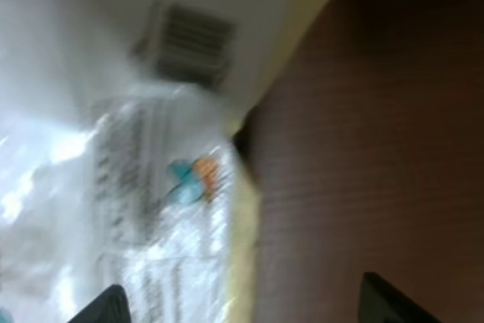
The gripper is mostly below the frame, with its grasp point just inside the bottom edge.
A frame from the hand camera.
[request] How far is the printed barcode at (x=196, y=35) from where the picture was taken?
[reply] about 12.6 cm
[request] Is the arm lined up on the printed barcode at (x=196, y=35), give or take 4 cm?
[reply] no
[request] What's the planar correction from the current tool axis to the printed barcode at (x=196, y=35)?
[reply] 1.2 cm to the left, then 5.7 cm up
